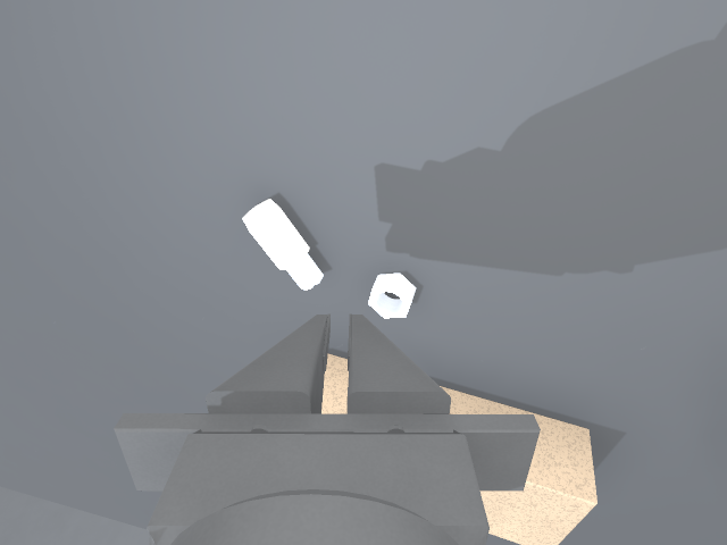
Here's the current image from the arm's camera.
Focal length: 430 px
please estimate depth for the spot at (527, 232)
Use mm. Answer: Roughly 173 mm.
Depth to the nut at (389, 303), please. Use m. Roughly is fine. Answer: Maybe 0.21 m.
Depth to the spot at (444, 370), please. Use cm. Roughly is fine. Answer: Maybe 24 cm.
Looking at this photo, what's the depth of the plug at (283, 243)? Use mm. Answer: Close to 196 mm.
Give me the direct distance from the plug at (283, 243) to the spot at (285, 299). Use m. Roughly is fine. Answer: It comes to 0.05 m.
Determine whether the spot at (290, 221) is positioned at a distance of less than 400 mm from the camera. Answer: Yep
